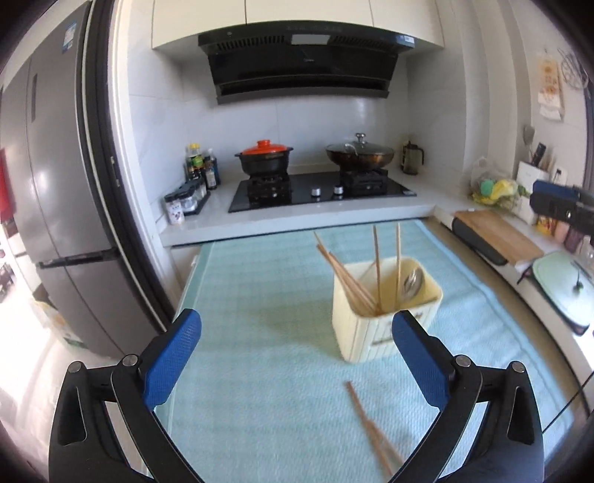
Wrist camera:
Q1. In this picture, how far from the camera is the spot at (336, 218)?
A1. Around 74.0 cm.

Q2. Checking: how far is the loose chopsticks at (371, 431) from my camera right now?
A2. Around 23.7 cm.

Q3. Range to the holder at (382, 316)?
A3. Around 28.3 cm.

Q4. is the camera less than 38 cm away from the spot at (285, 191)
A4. No.

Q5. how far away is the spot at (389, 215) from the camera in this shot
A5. Around 75.4 cm.

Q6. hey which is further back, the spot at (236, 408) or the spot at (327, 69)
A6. The spot at (327, 69).

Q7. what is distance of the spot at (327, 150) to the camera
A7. Around 92.0 cm.

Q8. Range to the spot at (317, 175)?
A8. Around 112.5 cm.

